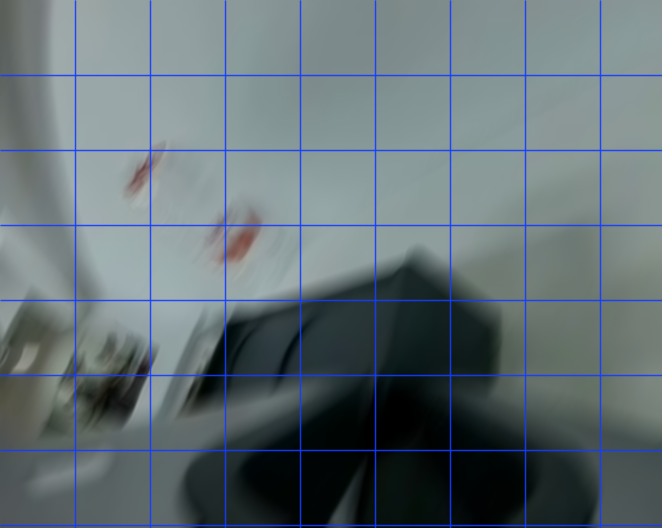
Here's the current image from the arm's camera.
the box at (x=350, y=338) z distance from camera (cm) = 14.7
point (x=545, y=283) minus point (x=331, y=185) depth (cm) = -25.0
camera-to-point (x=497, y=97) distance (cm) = 22.2
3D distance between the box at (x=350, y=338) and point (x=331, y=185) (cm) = 28.3
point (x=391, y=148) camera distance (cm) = 31.2
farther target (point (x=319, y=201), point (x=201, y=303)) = point (x=201, y=303)
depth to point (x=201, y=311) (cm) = 104.7
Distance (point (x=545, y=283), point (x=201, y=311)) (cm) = 108.6
